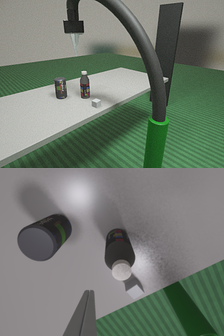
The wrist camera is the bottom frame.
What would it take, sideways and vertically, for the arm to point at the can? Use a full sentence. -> Centering the claw on the can means moving it 92 mm left and 5 mm up.
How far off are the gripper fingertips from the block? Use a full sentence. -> Distance from the claw tips to the block is estimated at 275 mm.
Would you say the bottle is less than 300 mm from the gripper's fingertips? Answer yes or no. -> Yes
